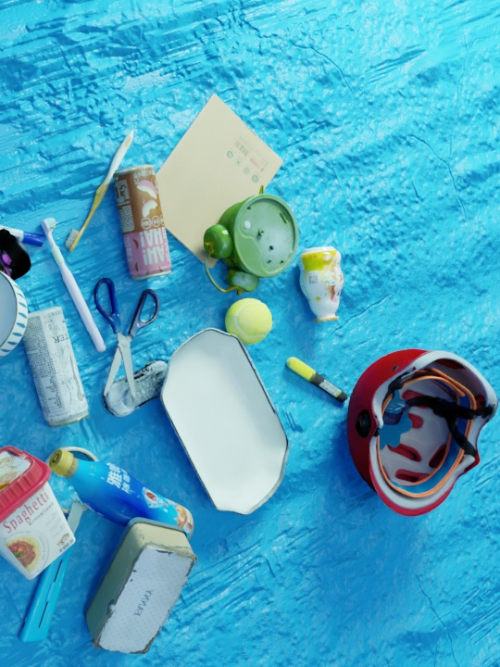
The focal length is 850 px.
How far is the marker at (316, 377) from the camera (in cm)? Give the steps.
Opposite edges: (287, 358), (346, 400)
Real size parallel to the image plane ≈ 10.7 cm
Size in pixels = √((346 - 287)² + (400 - 358)²) = 72 px
Distance from the camera = focal length × real size / size in pixels = 850 × 10.7 / 72 = 126.3 cm
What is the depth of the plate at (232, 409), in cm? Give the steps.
Opposite edges: (186, 340), (266, 501)
Real size parallel to the image plane ≈ 24.8 cm
Size in pixels = √((266 - 186)² + (501 - 340)²) = 180 px
Distance from the camera = focal length × real size / size in pixels = 850 × 24.8 / 180 = 117.1 cm
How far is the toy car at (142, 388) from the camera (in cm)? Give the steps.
Opposite edges: (104, 404), (167, 364)
Real size parallel to the image plane ≈ 10.0 cm
Size in pixels = √((167 - 104)² + (404 - 364)²) = 75 px
Distance from the camera = focal length × real size / size in pixels = 850 × 10.0 / 75 = 113.3 cm
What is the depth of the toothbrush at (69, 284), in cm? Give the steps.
Opposite edges: (45, 218), (99, 351)
Real size parallel to the image plane ≈ 18.9 cm
Size in pixels = √((99 - 45)² + (351 - 218)²) = 144 px
Distance from the camera = focal length × real size / size in pixels = 850 × 18.9 / 144 = 111.6 cm
